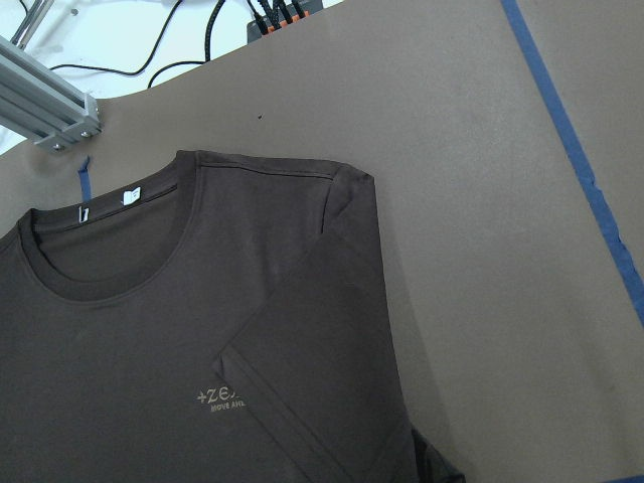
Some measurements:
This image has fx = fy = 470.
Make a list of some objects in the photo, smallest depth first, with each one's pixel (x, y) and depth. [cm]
1. blue tape strip: [573, 157]; 31.5 cm
2. dark gray t-shirt: [206, 317]; 36.9 cm
3. blue tape strip: [85, 179]; 44.6 cm

